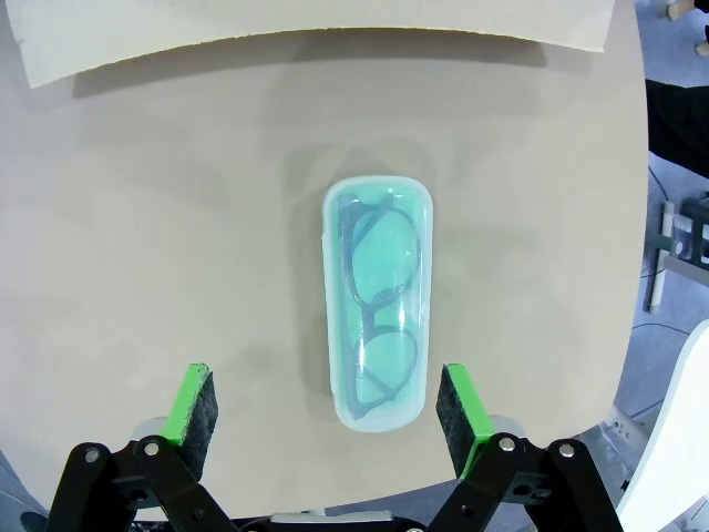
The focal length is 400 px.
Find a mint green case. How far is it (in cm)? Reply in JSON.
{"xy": [378, 216], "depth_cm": 21.4}
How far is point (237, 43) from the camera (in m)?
0.188
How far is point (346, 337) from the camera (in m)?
0.234
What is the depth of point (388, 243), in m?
0.218
